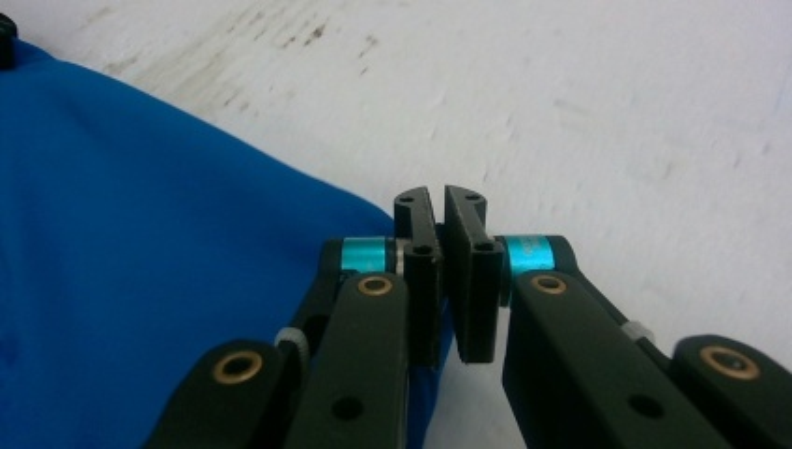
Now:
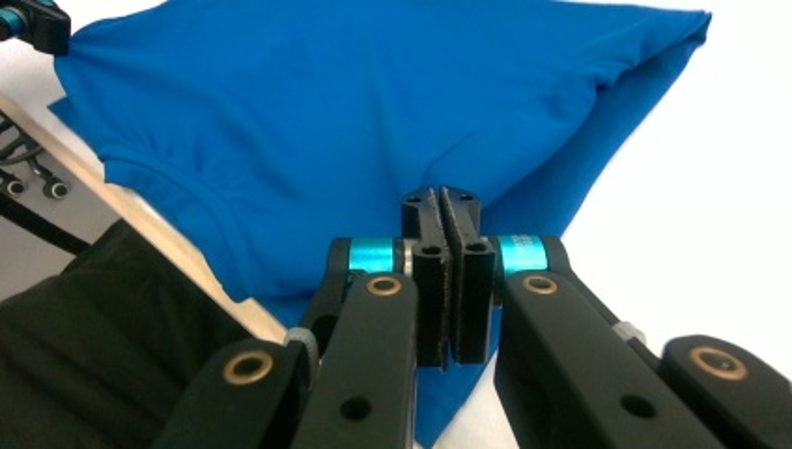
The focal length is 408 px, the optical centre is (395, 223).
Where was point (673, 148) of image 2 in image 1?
hidden
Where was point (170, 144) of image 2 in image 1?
out of view
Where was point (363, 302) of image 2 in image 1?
on the gripper
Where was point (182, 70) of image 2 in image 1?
out of view
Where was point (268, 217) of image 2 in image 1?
out of view
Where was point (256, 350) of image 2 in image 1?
on the gripper
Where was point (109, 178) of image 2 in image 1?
out of view
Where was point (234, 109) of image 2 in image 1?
out of view
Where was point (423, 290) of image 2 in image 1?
on the gripper
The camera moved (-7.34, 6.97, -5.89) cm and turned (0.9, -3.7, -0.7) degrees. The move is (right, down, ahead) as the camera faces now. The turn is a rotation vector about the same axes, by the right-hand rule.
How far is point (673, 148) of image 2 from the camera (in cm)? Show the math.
Same point in image 1: hidden, so can't triangulate
Depth by eye: about 21.6 cm
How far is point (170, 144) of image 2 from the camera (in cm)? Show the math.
Same point in image 1: out of view, so can't triangulate
Depth by eye: about 22.7 cm
